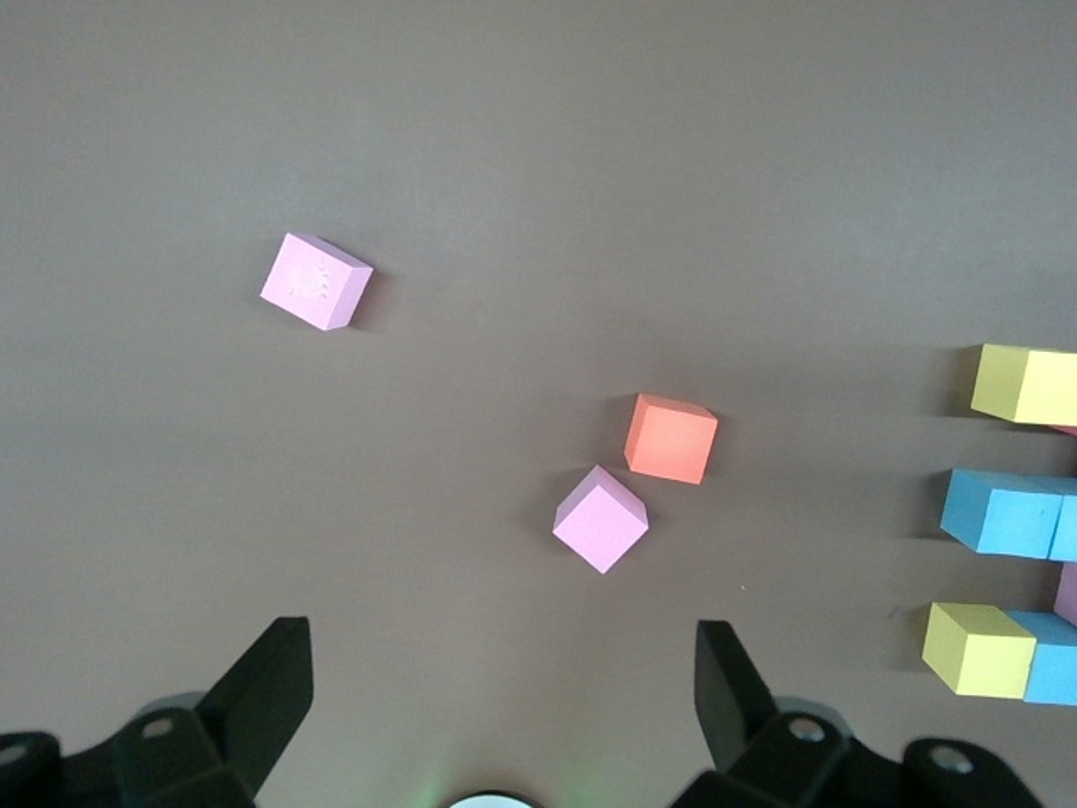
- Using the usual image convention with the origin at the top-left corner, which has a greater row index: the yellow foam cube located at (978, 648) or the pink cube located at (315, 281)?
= the yellow foam cube
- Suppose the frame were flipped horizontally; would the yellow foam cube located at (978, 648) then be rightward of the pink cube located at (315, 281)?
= no
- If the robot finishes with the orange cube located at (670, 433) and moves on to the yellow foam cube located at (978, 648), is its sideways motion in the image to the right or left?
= right
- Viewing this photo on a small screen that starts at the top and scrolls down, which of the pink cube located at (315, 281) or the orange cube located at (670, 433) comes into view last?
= the orange cube
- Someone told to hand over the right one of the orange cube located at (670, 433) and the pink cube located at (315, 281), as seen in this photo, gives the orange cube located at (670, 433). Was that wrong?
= no
